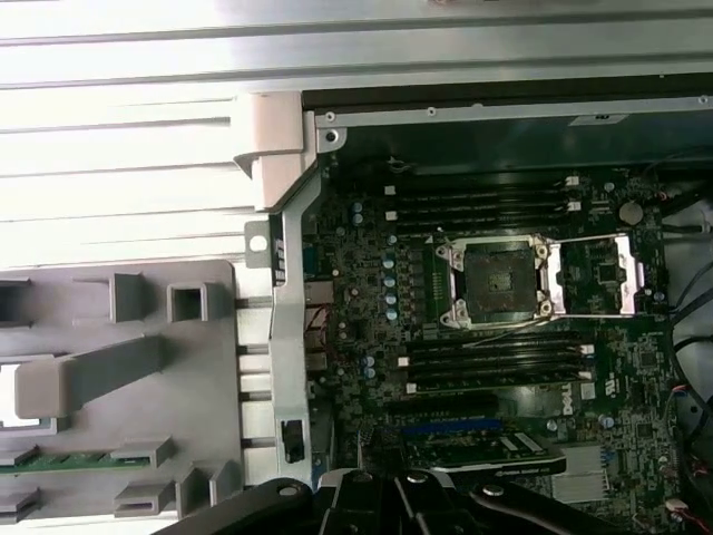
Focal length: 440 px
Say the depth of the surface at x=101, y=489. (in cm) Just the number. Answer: 36.5
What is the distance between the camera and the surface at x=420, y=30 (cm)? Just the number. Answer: 38.9
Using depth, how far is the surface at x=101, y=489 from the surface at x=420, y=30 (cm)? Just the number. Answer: 47.9
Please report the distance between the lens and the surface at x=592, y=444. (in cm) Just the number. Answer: 35.8
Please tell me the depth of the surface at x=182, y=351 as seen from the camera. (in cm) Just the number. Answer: 37.2
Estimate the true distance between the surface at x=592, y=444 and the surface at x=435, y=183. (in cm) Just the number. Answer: 24.9
